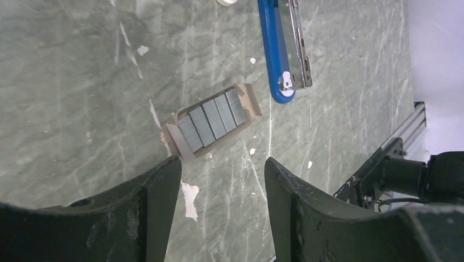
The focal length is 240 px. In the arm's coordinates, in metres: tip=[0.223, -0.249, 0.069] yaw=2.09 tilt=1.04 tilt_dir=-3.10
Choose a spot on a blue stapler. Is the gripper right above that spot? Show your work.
Blue stapler: pixel (287, 62)
Spot straight below the gripper: (185, 153)
Error right in the picture ≈ 0.123 m
Error up in the picture ≈ 0.094 m
Picture right, in the arm's axes = (cos(yaw), sin(yaw)) = (cos(2.09), sin(2.09)) = (-0.496, 0.868)
Picture up, in the arm's axes = (-sin(yaw), cos(yaw)) = (-0.868, -0.496)
Move = error right × picture right + error up × picture up = 0.123 × (-0.496, 0.868) + 0.094 × (-0.868, -0.496) = (-0.143, 0.060) m
New position = tip + move = (0.223, -0.249) + (-0.143, 0.060) = (0.080, -0.189) m
Length of the move = √((-0.143)² + 0.060²) = 0.155 m
Lined up (within 0.02 m)? 0.155 ≥ 0.02, so no
